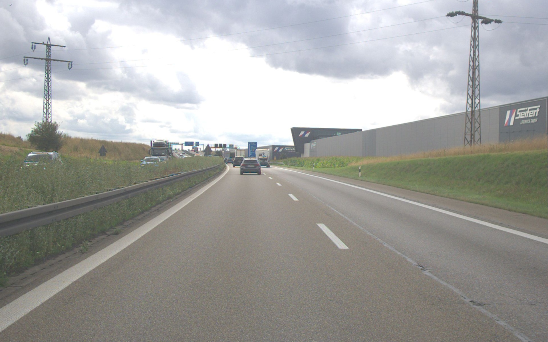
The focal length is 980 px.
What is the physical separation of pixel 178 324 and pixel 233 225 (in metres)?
12.7

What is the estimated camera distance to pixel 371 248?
53.2 ft

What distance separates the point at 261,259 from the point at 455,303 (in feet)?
15.3

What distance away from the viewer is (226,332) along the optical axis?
8.52 meters

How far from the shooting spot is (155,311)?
9665mm

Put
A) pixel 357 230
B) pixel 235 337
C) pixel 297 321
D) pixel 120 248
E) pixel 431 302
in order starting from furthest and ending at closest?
pixel 357 230
pixel 120 248
pixel 431 302
pixel 297 321
pixel 235 337

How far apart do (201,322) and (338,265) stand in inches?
197

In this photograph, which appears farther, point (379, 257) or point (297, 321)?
point (379, 257)

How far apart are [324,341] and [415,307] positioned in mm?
1991

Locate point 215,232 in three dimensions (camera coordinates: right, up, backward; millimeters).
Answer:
(-1125, -1285, -19290)

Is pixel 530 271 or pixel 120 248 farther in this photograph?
pixel 120 248

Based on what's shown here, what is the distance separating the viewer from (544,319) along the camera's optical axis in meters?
9.43

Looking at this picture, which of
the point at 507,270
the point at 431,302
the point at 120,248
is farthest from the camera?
the point at 120,248

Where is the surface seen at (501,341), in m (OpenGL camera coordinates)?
(1.92, -1.45, -8.17)

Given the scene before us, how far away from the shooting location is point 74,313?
31.0ft

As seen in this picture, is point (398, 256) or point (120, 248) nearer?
point (398, 256)

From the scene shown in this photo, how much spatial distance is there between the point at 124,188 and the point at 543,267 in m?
11.9

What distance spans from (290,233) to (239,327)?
1066 centimetres

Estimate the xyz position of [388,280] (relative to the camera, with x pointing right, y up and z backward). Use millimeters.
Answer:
(1429, -1379, -11970)

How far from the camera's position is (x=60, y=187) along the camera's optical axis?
662 inches

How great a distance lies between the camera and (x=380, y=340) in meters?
8.24

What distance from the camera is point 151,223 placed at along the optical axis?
22.3 meters

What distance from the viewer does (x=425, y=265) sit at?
1389 centimetres
